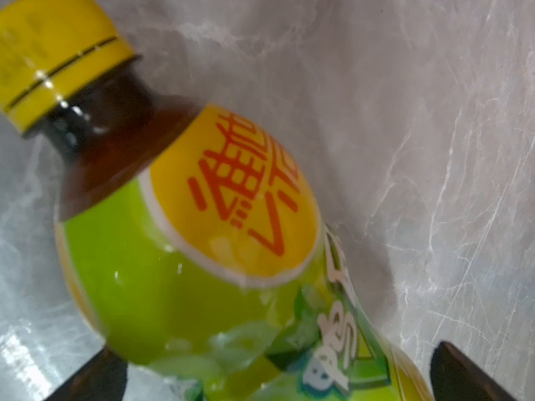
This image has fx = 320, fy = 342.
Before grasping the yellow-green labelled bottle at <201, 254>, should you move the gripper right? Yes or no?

No

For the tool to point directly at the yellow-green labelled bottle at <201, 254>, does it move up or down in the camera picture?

up

